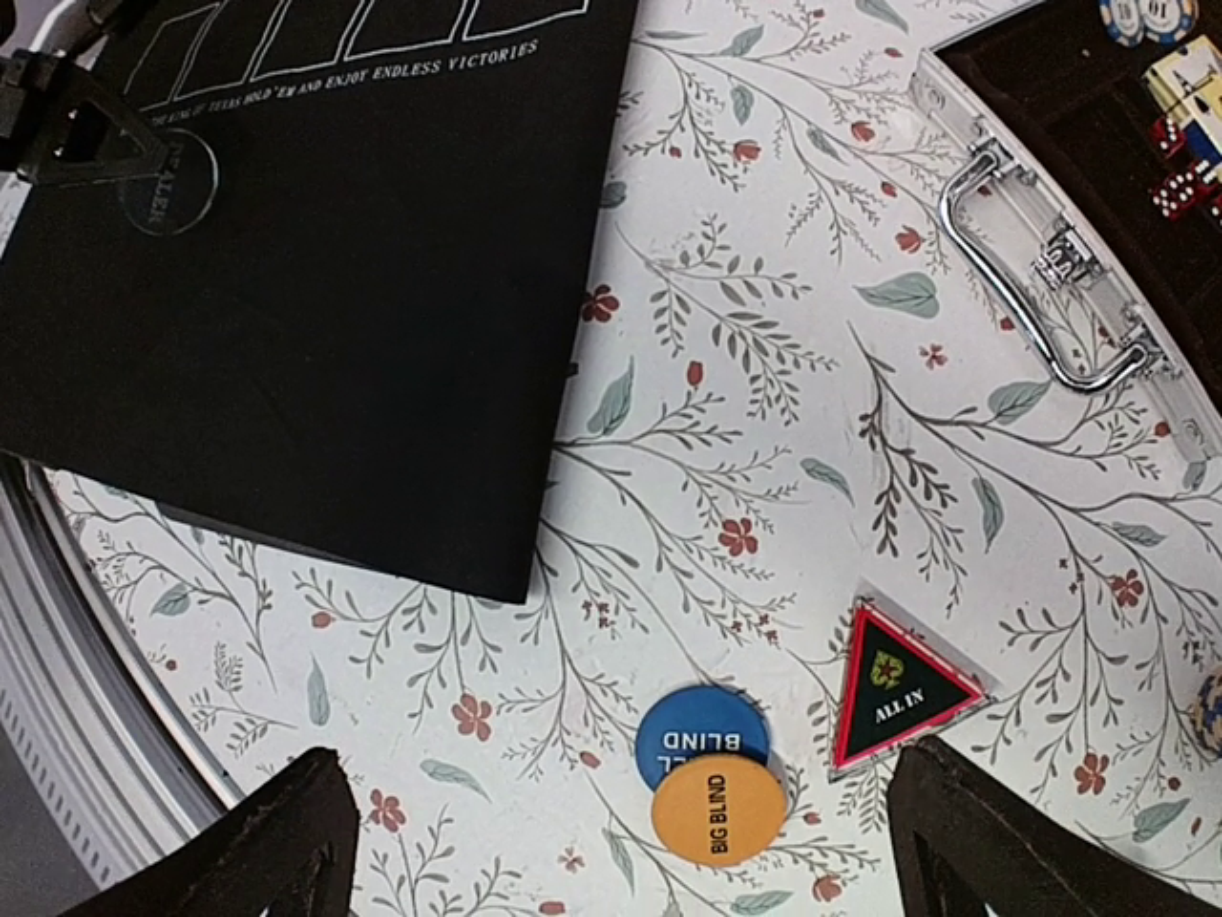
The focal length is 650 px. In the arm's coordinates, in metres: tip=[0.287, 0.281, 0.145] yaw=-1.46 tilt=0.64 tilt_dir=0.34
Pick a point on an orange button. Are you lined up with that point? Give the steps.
Orange button: pixel (718, 807)
Spot straight below the gripper: (685, 664)
Offset right in the picture ≈ 0.012 m
Offset up in the picture ≈ -0.053 m
Picture right, in the arm's axes = (cos(yaw), sin(yaw)) = (cos(-1.46), sin(-1.46)) = (0.111, -0.994)
Picture up, in the arm's axes = (-sin(yaw), cos(yaw)) = (0.994, 0.111)
Move = offset right × picture right + offset up × picture up = 0.012 × (0.111, -0.994) + (-0.053) × (0.994, 0.111) = (-0.051, -0.018) m
New position = tip + move = (0.287, 0.281) + (-0.051, -0.018) = (0.236, 0.263) m
Length of the move = √((-0.051)² + (-0.018)²) = 0.054 m
Lined up (within 0.02 m)? 0.054 ≥ 0.02, so no
